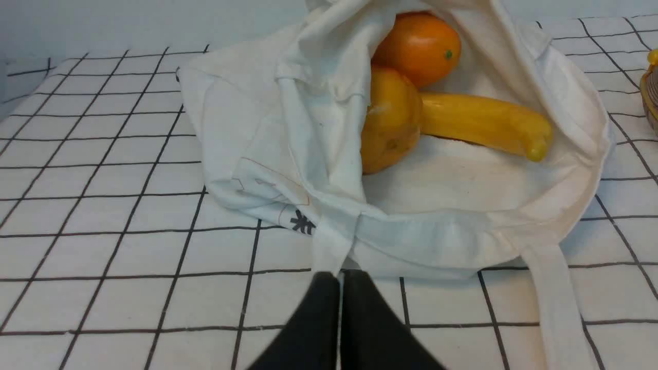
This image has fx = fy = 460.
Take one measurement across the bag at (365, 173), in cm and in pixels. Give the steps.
Real size ~ 26.1 cm
Opposite edges: (202, 162), (595, 189)
Apparent size = sqrt((595 - 202)**2 + (189 - 162)**2) = 394 px
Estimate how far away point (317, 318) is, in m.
0.090
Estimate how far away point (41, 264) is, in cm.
30.8
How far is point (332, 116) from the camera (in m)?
0.295
